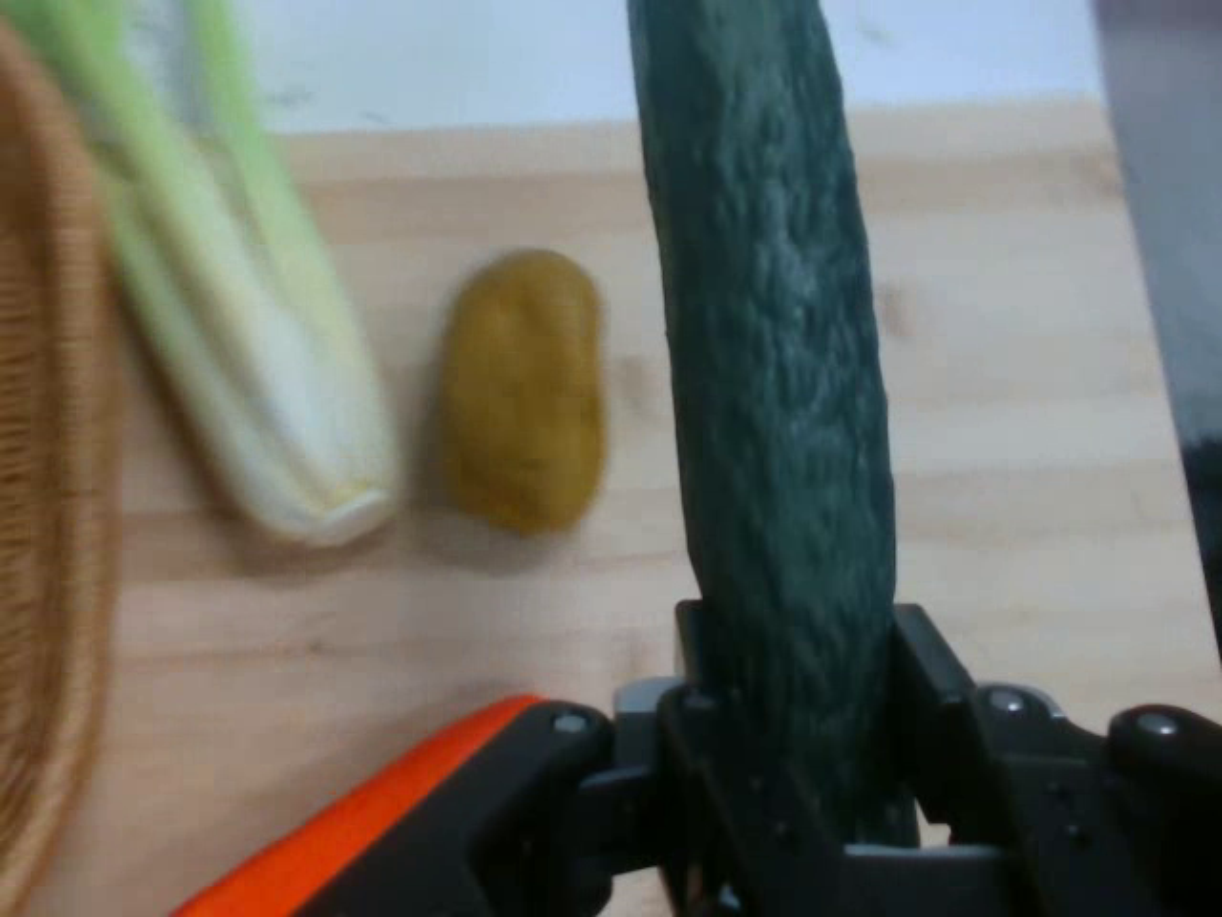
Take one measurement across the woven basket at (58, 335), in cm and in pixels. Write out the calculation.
Real span: about 20.6 cm
Edges: (59, 98), (59, 828)
Span in the image = 828 - 98 = 730 px
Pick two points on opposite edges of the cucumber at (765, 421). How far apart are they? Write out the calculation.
Real span: about 2.9 cm
Edges: (676, 431), (885, 408)
Span in the image = sqrt((885 - 676)^2 + (431 - 408)^2) = 210 px
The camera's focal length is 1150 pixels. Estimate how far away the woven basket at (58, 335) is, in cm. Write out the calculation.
Depth = focal length * real span / span in the image = 1150 * 20.6 / 730 = 32.5 cm
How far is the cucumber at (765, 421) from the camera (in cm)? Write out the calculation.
Depth = focal length * real span / span in the image = 1150 * 2.9 / 210 = 15.9 cm
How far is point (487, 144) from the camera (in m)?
0.419
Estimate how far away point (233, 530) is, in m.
0.384
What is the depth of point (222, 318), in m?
0.359
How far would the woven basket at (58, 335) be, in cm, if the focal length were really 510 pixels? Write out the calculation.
Depth = focal length * real span / span in the image = 510 * 20.6 / 730 = 14.4 cm
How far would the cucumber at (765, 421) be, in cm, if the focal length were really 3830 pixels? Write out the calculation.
Depth = focal length * real span / span in the image = 3830 * 2.9 / 210 = 52.9 cm
